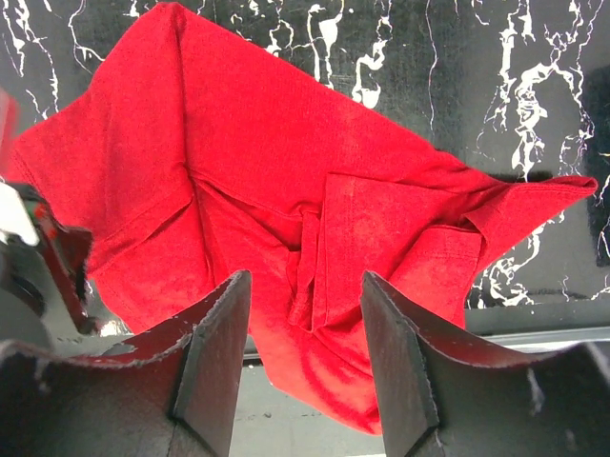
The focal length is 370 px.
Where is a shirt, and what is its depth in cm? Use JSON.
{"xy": [257, 144], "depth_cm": 30.8}
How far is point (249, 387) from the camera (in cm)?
37.6
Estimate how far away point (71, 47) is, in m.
0.30
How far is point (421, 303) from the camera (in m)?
0.32
